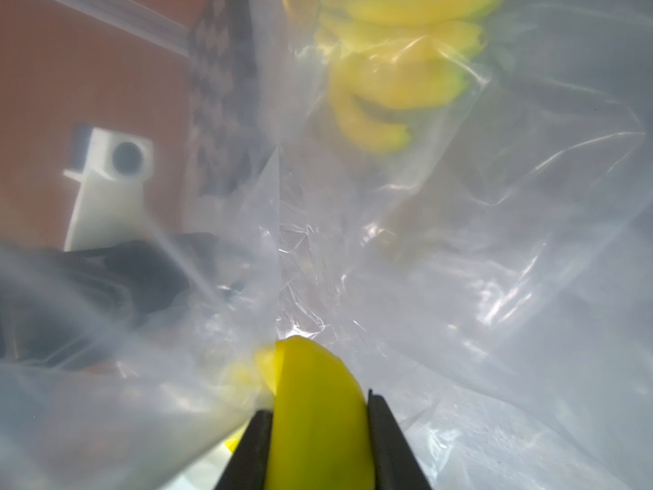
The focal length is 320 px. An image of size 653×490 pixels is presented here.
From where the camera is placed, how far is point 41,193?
0.579 metres

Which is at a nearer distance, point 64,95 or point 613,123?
point 613,123

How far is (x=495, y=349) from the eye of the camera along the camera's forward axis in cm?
26.2

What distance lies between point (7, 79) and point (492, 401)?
2.762 ft

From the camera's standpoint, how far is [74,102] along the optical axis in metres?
0.603

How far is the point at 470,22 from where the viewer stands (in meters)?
0.275

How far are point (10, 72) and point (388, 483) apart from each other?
2.650 ft

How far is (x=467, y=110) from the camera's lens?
0.907 ft

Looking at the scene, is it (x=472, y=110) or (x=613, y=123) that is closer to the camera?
(x=613, y=123)

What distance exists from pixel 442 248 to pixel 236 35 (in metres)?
0.465

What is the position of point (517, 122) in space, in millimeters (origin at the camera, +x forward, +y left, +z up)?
(249, -152, 92)

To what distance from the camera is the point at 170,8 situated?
2.112 ft

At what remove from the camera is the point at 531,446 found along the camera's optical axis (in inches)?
9.66

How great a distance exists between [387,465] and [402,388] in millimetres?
275

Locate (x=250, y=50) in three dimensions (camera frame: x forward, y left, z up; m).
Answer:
(0.513, 0.127, 0.303)

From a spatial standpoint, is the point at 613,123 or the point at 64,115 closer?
the point at 613,123

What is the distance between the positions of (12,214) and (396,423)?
74.9cm

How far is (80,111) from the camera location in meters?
0.609

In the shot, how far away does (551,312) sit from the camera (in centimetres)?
23.5

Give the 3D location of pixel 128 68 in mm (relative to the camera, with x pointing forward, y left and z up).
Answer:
(659, 423, 352)

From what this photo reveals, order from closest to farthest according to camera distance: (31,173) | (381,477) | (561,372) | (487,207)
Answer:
(381,477) < (561,372) < (487,207) < (31,173)

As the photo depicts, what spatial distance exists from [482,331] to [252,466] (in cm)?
24.9

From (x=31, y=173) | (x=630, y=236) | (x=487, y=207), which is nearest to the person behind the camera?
(x=630, y=236)
